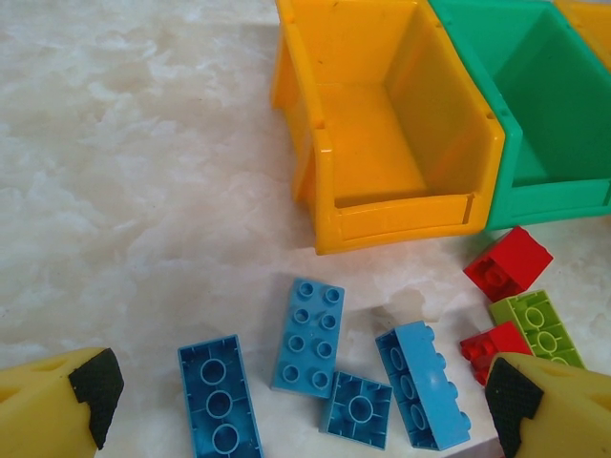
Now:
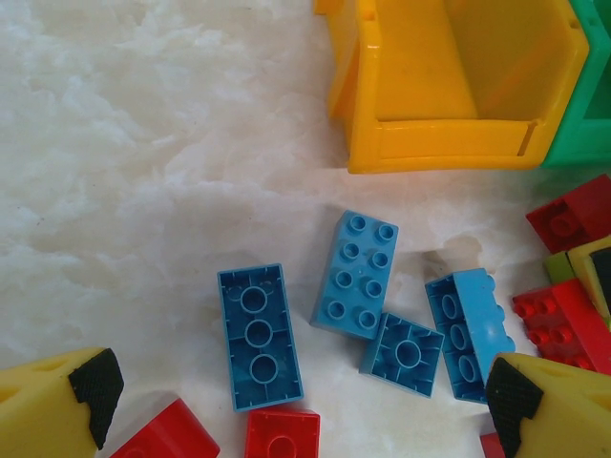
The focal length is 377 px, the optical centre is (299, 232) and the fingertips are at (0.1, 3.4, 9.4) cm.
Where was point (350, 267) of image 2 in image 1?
[301, 331]
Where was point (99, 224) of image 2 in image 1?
[64, 311]
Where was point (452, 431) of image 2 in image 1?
out of view
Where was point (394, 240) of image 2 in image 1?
[341, 302]
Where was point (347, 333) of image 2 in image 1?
[303, 394]
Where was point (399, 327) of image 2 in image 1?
[353, 383]
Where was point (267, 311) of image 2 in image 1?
[226, 381]
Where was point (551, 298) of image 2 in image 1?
[489, 340]
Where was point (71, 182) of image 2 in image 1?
[35, 272]
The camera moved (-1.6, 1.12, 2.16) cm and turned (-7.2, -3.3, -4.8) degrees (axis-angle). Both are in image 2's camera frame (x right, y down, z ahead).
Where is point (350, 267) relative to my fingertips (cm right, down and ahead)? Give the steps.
Match in image 1: (301, 331)
Lens distortion: small
Without the rotation = (301, 331) rotated by (7.2, 3.3, 4.8) degrees = (316, 283)
Parallax in x = 316 - 350 = -34 px
Pixels from centre = 316 - 299 = 17 px
Depth = (focal length × move right - pixels from centre × move ahead) / parallax = (377 × (-1.6) - 17 × 2.16) / (-34) = (-603.2 - 36.72) / (-34) = -639.92 / (-34) = 18.8 cm
Right of the camera = (x - centre x) × depth / focal length = (350 - 299) × 18.8 / 377 = 2.5 cm
Down from the camera = (y - centre y) × depth / focal length = (267 - 232) × 18.8 / 377 = 1.7 cm
From the fingertips = (right, down, depth) - fingertips = (2.5, 1.7, 18.8) - (0.1, 3.4, 9.4) = (2.4, -1.7, 9.4) cm
Between the fingers? no
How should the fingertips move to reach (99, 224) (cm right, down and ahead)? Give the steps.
Match in image 1: (64, 311)
Lens distortion: small
Without the rotation = (64, 311) rotated by (7.2, 3.3, 4.8) degrees = (93, 243)
Parallax in y = 243 - 224 = 19 px
Pixels from centre = 243 - 232 = 11 px
Depth = (focal length × move down - pixels from centre × move ahead) / parallax = (377 × 1.12 - 11 × 2.16) / 19 = (422.24 - 23.76) / 19 = 398.48 / 19 = 21.0 cm
Right of the camera = (x - centre x) × depth / focal length = (99 - 299) × 21.0 / 377 = -11.1 cm
Down from the camera = (y - centre y) × depth / focal length = (224 - 232) × 21.0 / 377 = -0.4 cm
From the fingertips = (right, down, depth) - fingertips = (-11.1, -0.4, 21.0) - (0.1, 3.4, 9.4) = (-11.2, -3.8, 11.6) cm
Between the fingers? no
